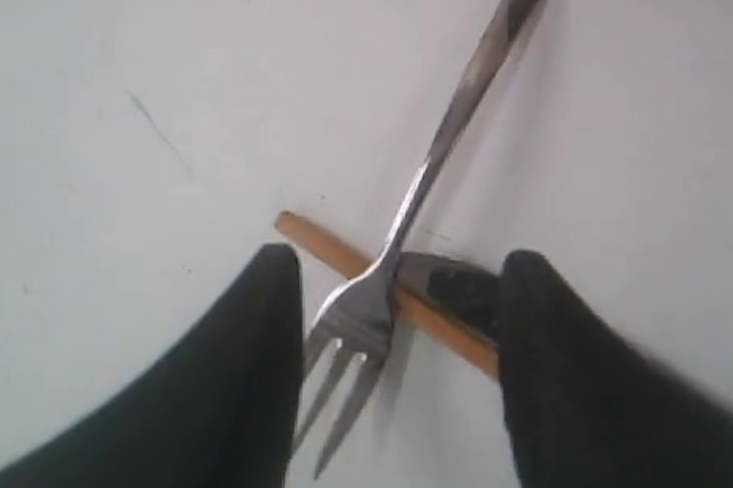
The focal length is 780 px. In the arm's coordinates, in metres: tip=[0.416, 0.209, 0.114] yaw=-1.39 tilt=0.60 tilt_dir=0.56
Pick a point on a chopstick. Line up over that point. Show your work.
Chopstick: pixel (296, 230)
Going straight down, the gripper lands at: (480, 318)
Error right in the image ~ -0.059 m
Error up in the image ~ 0.025 m
Image right, in the arm's axes = (cos(yaw), sin(yaw)) = (cos(-1.39), sin(-1.39)) = (0.180, -0.984)
Image up, in the arm's axes = (-sin(yaw), cos(yaw)) = (0.984, 0.180)
Move = error right * image right + error up * image up = -0.059 * (0.180, -0.984) + 0.025 * (0.984, 0.180) = (0.014, 0.063) m
New position = tip + move = (0.416, 0.209) + (0.014, 0.063) = (0.430, 0.272) m
Length of the move = sqrt(0.014**2 + 0.063**2) = 0.065 m
Lined up before the move (within 0.02 m)? 0.065 >= 0.02, so no
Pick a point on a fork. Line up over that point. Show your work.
Fork: pixel (357, 314)
Going straight down, the gripper lands at: (480, 318)
Error right in the image ~ -0.038 m
Error up in the image ~ 0.000 m
Image right, in the arm's axes = (cos(yaw), sin(yaw)) = (cos(-1.39), sin(-1.39)) = (0.180, -0.984)
Image up, in the arm's axes = (-sin(yaw), cos(yaw)) = (0.984, 0.180)
Move = error right * image right + error up * image up = -0.038 * (0.180, -0.984) + 0.000 * (0.984, 0.180) = (-0.007, 0.037) m
New position = tip + move = (0.416, 0.209) + (-0.007, 0.037) = (0.409, 0.246) m
Length of the move = sqrt((-0.007)**2 + 0.037**2) = 0.038 m
Lined up before the move (within 0.02 m)? 0.038 >= 0.02, so no
